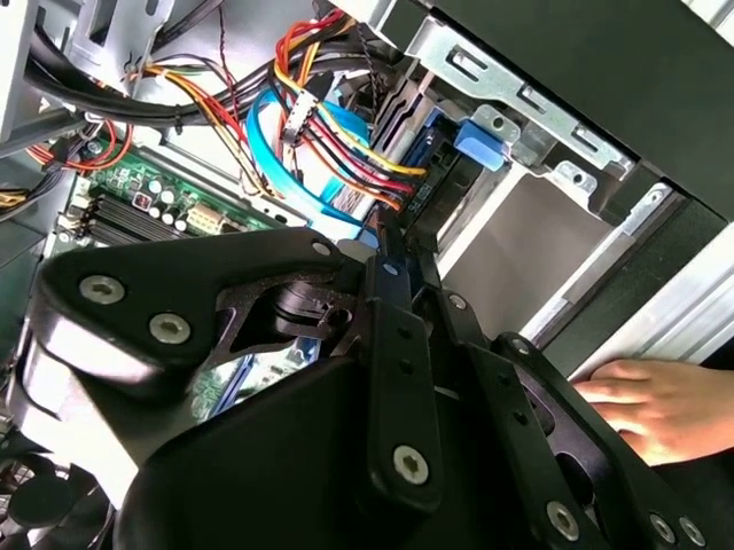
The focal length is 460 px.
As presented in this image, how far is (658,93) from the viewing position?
5.22 inches

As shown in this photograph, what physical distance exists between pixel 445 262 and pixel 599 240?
0.06 meters

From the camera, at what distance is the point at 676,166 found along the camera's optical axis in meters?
0.14

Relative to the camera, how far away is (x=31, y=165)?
305mm

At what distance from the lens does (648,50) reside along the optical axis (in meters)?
0.13

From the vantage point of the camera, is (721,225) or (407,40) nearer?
(407,40)

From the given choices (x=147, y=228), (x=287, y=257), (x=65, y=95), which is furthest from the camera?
(x=147, y=228)

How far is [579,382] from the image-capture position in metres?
0.41

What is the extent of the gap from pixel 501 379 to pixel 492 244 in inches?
7.92

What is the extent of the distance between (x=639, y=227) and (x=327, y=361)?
0.13 m

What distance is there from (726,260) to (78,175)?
1.595ft

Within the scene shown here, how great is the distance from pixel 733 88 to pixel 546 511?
0.14 meters

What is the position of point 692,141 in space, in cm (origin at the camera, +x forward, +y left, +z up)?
(13.9, -10.1, 4.1)

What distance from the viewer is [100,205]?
30.3 cm

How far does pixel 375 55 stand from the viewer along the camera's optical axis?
22.3 cm

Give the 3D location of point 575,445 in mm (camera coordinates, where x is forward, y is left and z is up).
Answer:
(98, -46, -38)

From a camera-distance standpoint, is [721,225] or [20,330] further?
[20,330]

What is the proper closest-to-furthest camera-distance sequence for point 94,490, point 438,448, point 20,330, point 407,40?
point 438,448 < point 407,40 < point 94,490 < point 20,330

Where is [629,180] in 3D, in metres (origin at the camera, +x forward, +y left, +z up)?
(0.149, -0.088, 0.031)

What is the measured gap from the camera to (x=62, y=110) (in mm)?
242

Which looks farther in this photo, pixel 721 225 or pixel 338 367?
pixel 721 225

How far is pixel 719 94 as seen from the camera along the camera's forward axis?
13.3 centimetres

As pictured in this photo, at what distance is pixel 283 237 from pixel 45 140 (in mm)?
228
